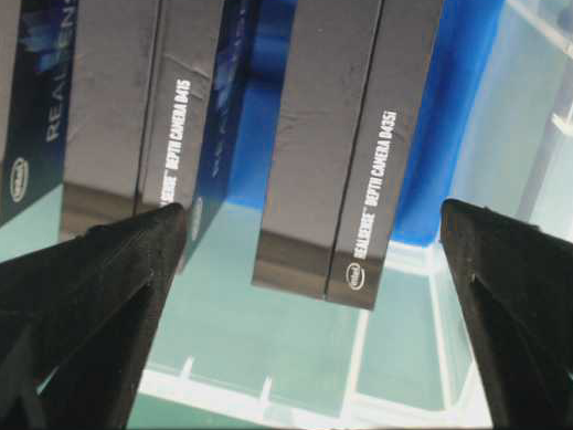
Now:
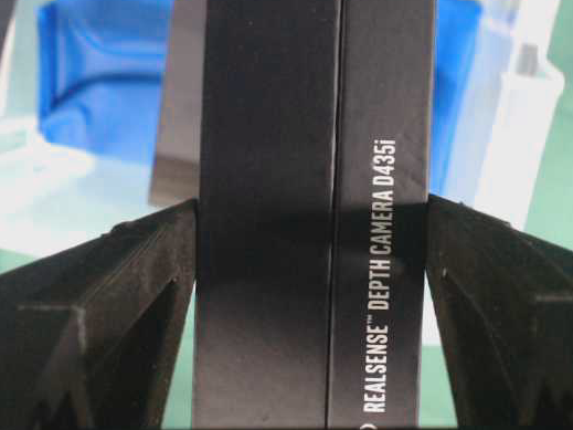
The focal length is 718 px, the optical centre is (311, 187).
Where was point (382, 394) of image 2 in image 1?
out of view
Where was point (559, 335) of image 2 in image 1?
on the gripper
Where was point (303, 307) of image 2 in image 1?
out of view
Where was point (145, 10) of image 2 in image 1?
out of view
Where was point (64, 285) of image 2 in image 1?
on the gripper
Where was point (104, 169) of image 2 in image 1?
hidden
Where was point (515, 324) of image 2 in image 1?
on the gripper
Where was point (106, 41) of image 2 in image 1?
hidden
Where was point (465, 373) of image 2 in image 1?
on the gripper
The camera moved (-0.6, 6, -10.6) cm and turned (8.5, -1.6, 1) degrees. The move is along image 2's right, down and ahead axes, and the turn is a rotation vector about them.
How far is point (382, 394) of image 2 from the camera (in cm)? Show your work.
Match in image 1: out of view, so can't triangulate
Depth by eye ≈ 14.0 cm
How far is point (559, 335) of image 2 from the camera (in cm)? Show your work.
Match in image 1: it moves with the camera, so can't triangulate
Depth by eye ≈ 8.6 cm
